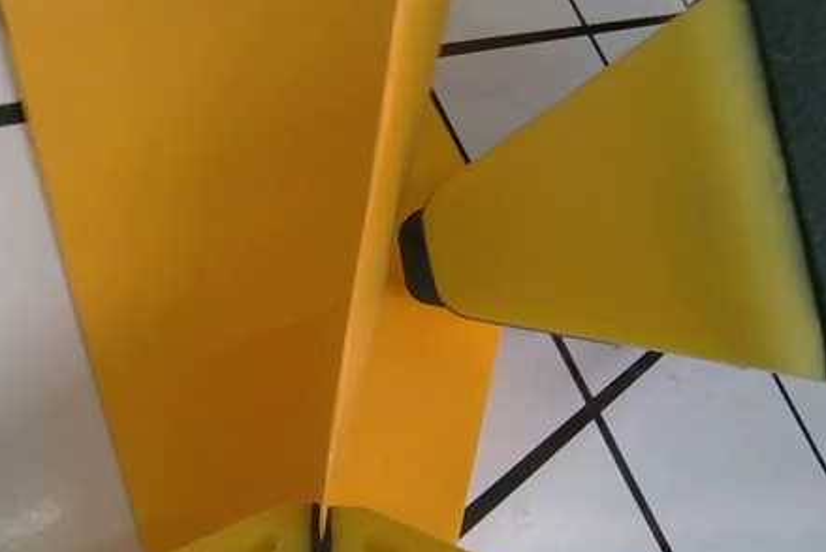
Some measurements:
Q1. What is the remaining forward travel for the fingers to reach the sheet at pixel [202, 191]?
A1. 5.9 centimetres

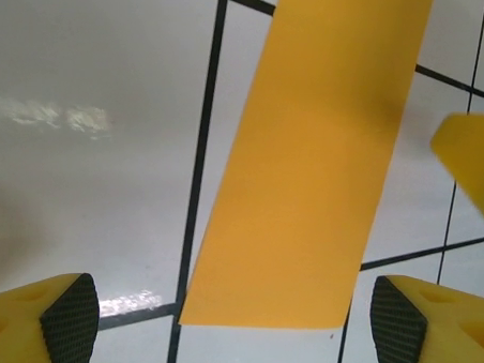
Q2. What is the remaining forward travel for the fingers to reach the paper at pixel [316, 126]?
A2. 8.3 centimetres

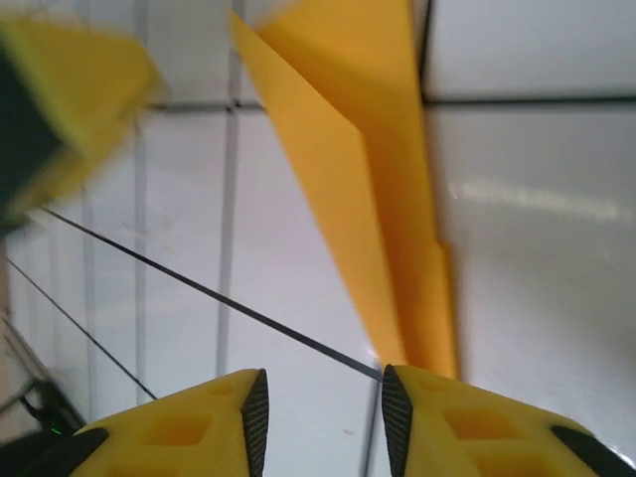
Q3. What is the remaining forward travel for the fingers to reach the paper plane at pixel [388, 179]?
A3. 6.6 centimetres

